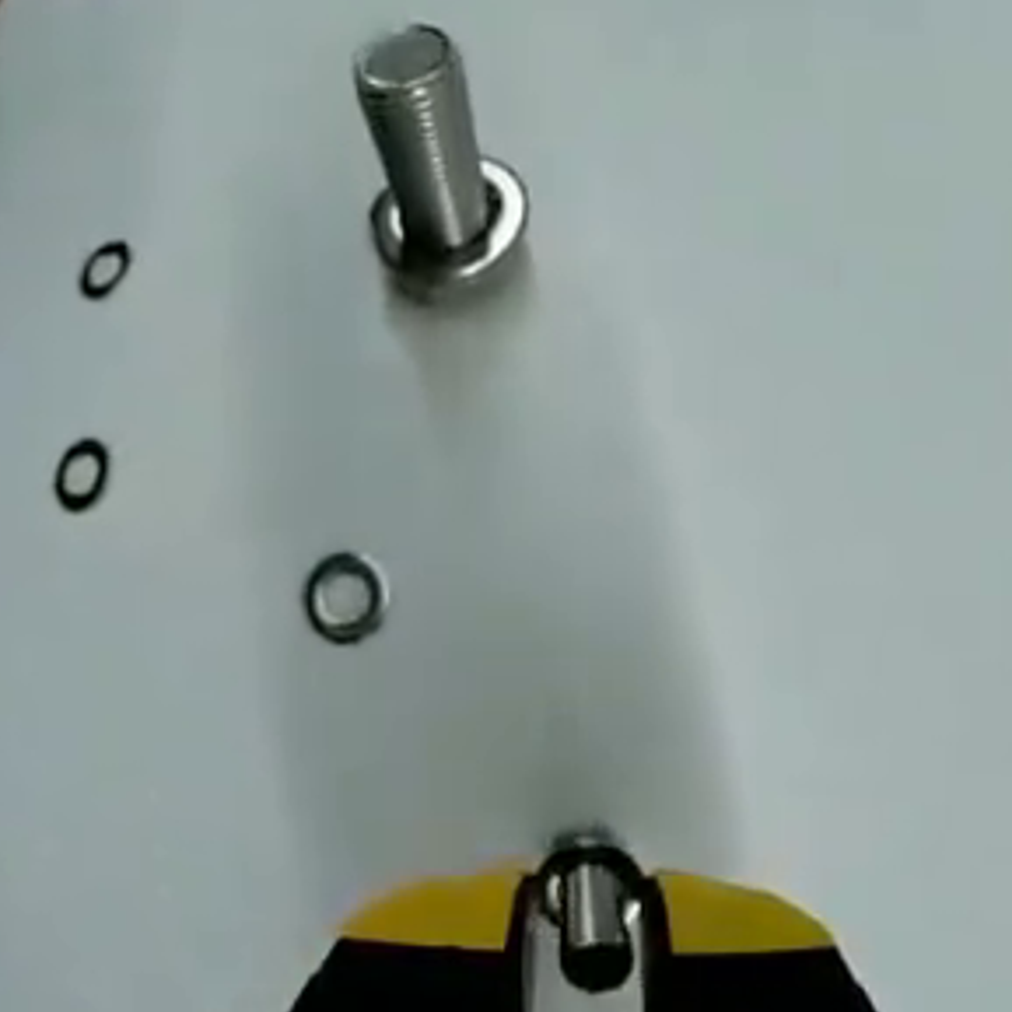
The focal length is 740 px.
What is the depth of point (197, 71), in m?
0.188
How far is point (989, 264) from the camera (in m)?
0.165
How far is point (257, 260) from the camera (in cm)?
17.0
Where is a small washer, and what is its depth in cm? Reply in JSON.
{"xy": [348, 593], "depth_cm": 15.3}
